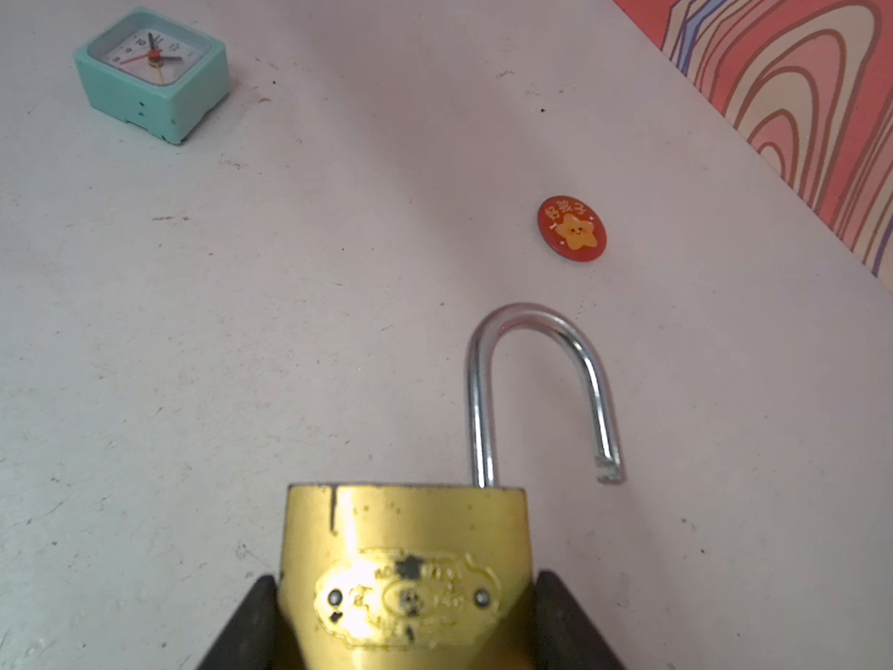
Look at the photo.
If you set the red round badge next to the teal clock on a table, which would be smaller? Answer: the red round badge
Going from the teal clock seen at (155, 71) to the shackle seen at (482, 411), what are the camera-frame left/right, up/down and forward/back distances? Answer: right by 6.1 inches / down by 5.9 inches / back by 6.3 inches
If the robot picked up the teal clock and carried it over to the red round badge, would it move up or down in the image? Answer: down
Is the red round badge to the right of the teal clock or to the left of it, in the image? Answer: right
If the robot picked up the red round badge and carried it to the shackle, would that object end up farther from the camera or closer to it than where it started? Answer: closer
